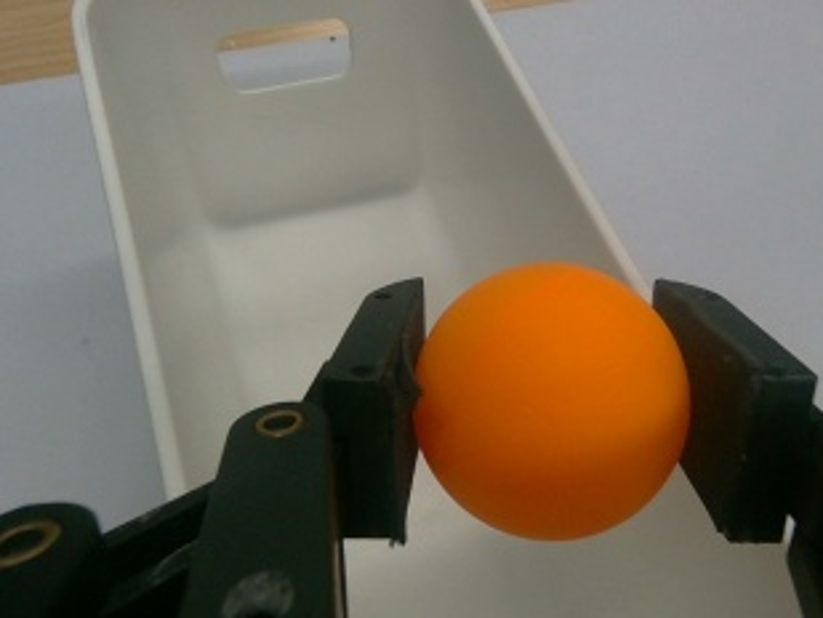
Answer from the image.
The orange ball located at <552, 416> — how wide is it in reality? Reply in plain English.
The orange ball located at <552, 416> is approximately 4 centimetres in width.

